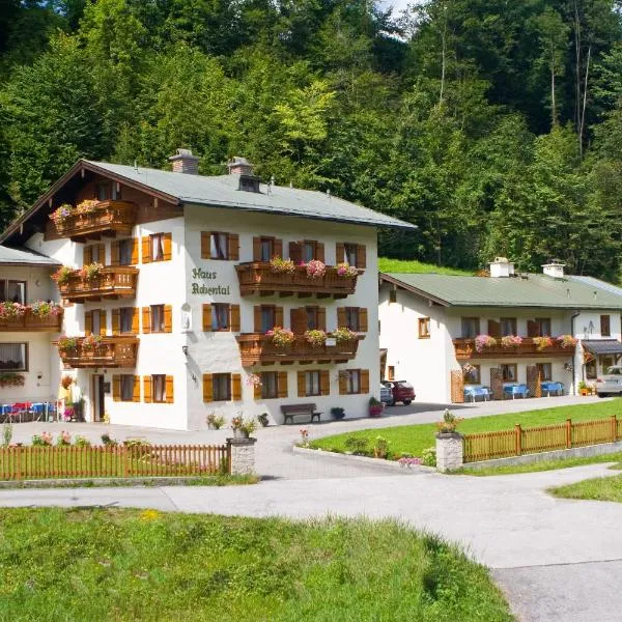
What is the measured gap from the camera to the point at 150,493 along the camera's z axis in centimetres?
2238

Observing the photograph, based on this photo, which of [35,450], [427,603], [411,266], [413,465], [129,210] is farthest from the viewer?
[411,266]

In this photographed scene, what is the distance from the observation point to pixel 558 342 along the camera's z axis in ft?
184

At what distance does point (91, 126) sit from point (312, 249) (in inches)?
1110

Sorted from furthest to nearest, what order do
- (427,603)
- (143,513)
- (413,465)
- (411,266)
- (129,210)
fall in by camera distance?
(411,266), (129,210), (413,465), (143,513), (427,603)

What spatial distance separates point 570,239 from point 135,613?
67.6m

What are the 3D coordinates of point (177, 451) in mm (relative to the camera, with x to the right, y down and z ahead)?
(-3163, 3335, 24766)

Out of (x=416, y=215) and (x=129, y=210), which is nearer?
(x=129, y=210)

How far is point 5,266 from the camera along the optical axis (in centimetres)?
4444

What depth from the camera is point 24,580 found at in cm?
1523

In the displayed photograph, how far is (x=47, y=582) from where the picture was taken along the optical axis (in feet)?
49.9

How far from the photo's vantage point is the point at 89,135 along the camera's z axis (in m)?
67.1

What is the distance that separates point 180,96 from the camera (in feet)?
242

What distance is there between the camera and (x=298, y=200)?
152 ft

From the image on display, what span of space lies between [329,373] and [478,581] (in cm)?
3051

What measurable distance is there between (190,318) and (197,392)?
9.31 ft

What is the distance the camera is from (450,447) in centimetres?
2705

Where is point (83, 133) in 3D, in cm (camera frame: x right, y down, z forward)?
(-1449, -1132, 6644)

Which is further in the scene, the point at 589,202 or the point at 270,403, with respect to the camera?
the point at 589,202

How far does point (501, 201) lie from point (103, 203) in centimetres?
4441

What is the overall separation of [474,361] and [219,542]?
3773cm

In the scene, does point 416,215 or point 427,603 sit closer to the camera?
point 427,603

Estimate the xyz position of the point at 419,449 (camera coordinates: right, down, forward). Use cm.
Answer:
(323, 412, 3106)
